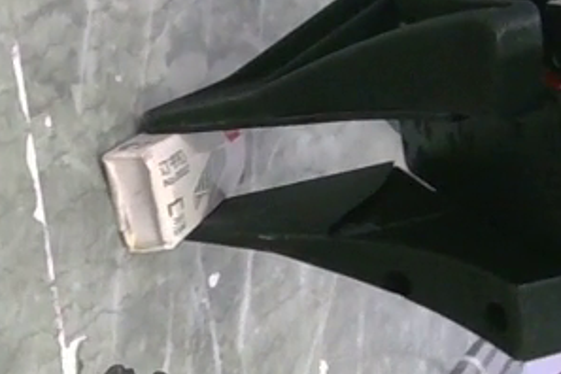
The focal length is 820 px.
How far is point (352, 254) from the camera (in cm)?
22.2
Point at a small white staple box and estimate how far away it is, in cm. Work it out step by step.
Pixel: (172, 174)
Edges: (169, 135), (192, 226)
Size in the image = √((192 − 169)² + (226 − 135)²) = 94 px
Physical size ≈ 2.9 cm
Distance = focal length × physical size ÷ size in the image = 820 × 2.9 ÷ 94 = 25.3 cm
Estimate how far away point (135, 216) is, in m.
0.241
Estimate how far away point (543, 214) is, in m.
0.181
